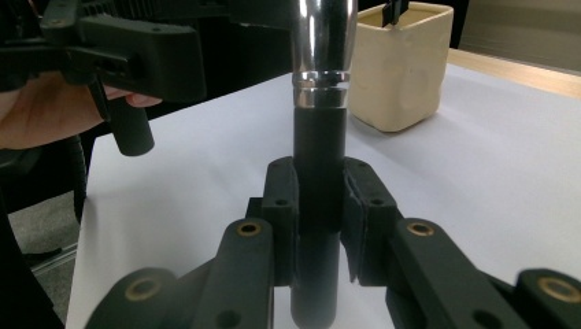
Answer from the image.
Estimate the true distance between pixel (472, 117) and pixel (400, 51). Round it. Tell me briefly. The segment joining pixel (472, 117) and pixel (400, 51) has a length of 0.12 metres.
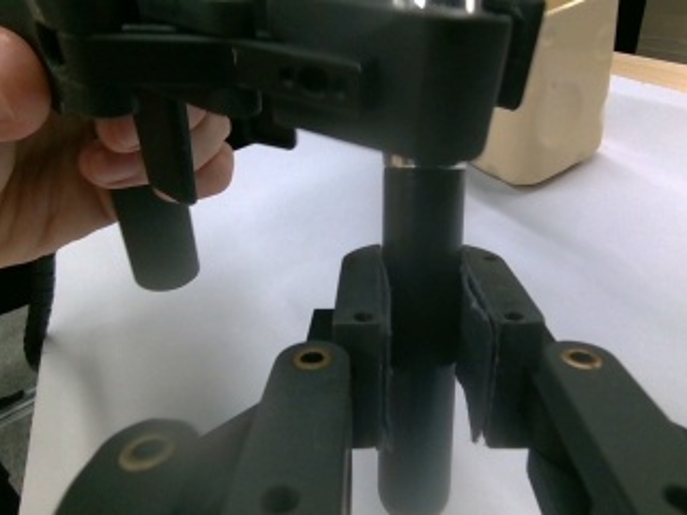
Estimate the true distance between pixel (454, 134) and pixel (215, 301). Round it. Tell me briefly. The segment joining pixel (454, 134) and pixel (215, 301) has a length of 0.25 metres.
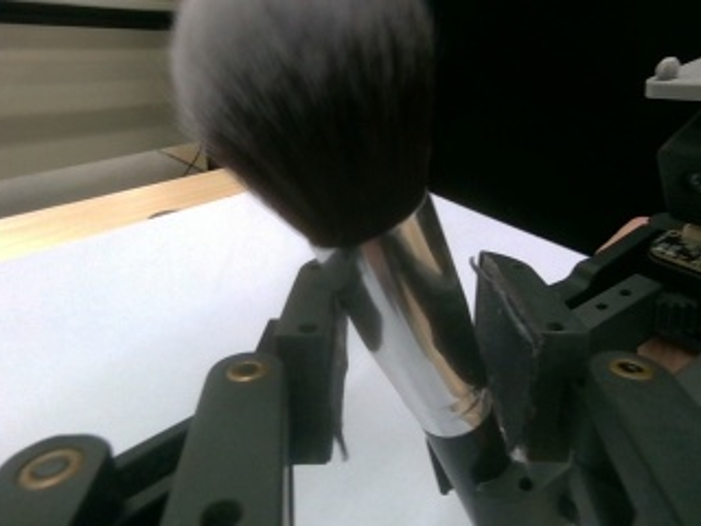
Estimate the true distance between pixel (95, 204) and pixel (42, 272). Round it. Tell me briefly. The segment joining pixel (95, 204) and pixel (42, 272) has a length of 0.15 metres.
